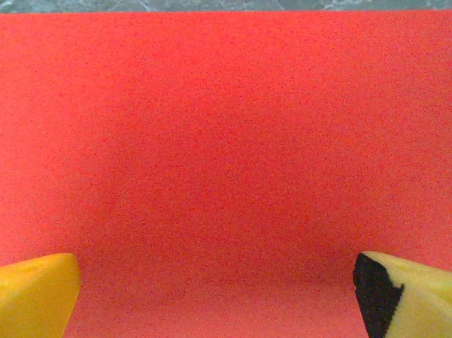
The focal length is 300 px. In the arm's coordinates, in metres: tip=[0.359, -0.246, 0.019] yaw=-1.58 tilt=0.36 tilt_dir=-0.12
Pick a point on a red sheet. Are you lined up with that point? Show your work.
Red sheet: at (215, 158)
Spot straight below the gripper: (211, 260)
Offset right in the picture ≈ 0.003 m
Offset up in the picture ≈ 0.035 m
Picture right, in the arm's axes = (cos(yaw), sin(yaw)) = (cos(-1.58), sin(-1.58)) = (-0.009, -1.000)
Picture up, in the arm's axes = (-sin(yaw), cos(yaw)) = (1.000, -0.009)
Move = offset right * picture right + offset up * picture up = 0.003 * (-0.009, -1.000) + 0.035 * (1.000, -0.009) = (0.035, -0.003) m
Target = tip + move = (0.359, -0.246) + (0.035, -0.003) = (0.394, -0.249) m
Distance to move = sqrt(0.035^2 + (-0.003)^2) = 0.035 m
Lined up (within 0.02 m)? 0.035 >= 0.02, so no
